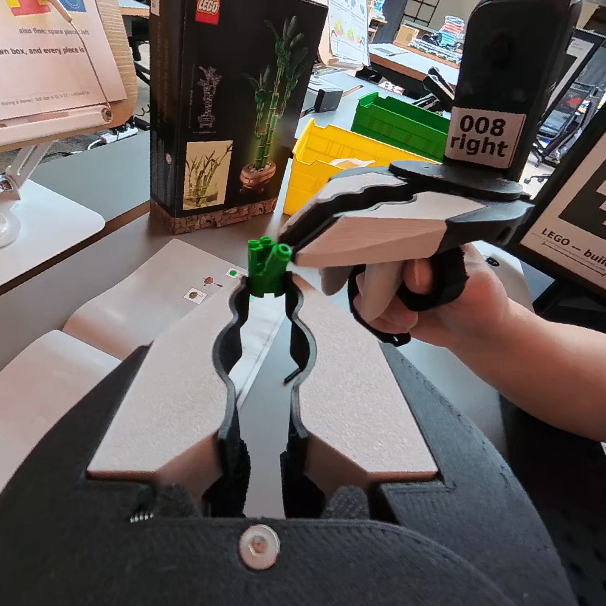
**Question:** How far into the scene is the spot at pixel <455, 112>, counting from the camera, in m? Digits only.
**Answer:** 0.215

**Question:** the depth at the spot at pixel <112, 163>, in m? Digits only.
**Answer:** 0.521

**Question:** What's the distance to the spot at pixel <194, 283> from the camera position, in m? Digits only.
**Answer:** 0.388

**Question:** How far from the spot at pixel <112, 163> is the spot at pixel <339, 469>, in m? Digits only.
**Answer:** 0.608

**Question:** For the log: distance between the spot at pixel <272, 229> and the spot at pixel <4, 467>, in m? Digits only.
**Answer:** 0.418

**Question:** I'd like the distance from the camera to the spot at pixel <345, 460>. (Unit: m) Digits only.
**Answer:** 0.066

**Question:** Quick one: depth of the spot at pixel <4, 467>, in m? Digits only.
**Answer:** 0.205

